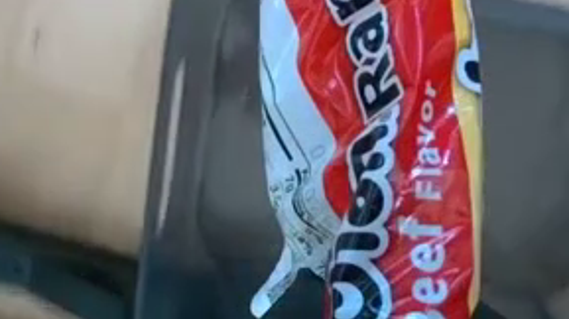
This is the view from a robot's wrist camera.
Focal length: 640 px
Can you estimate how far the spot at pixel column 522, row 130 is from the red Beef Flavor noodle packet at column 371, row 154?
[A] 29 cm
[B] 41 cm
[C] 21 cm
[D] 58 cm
C
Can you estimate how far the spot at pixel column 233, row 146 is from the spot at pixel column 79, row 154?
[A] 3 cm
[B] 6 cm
B
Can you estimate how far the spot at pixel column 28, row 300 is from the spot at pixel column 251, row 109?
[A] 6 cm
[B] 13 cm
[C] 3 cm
B
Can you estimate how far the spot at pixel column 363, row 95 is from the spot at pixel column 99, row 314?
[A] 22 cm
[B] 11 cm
A
